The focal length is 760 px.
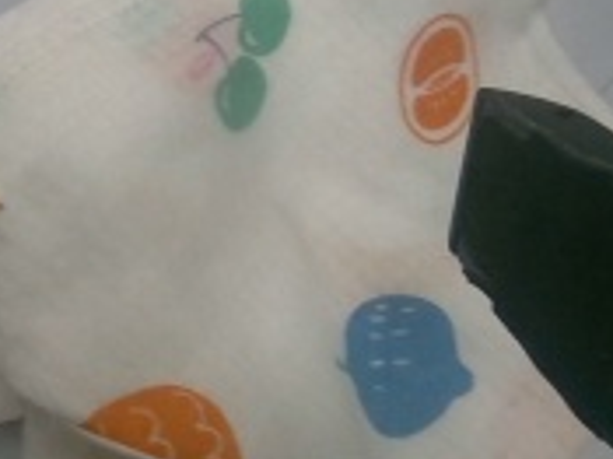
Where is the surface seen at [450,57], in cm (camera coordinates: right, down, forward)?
(3.0, -3.8, 17.4)

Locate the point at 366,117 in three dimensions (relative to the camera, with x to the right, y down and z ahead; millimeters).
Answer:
(11, -23, 161)

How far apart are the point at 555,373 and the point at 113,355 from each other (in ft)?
0.196

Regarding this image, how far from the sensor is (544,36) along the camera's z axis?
20.3cm

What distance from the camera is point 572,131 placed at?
3.99 inches

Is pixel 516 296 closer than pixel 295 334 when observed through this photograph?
Yes

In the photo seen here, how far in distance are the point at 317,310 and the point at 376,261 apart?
0.065 feet

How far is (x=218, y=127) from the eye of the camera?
0.143 meters

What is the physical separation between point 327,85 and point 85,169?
57 mm

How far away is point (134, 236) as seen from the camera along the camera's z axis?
0.403 ft

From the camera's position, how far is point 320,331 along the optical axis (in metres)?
0.142

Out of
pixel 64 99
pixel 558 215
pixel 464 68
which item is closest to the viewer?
pixel 558 215

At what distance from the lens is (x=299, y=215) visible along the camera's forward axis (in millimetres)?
153

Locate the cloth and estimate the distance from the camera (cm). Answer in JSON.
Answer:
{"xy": [257, 261], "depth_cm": 13.9}

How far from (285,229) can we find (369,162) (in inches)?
0.99

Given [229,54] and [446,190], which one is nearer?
[229,54]

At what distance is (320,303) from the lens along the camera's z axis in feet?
0.482

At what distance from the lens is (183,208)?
0.131 meters
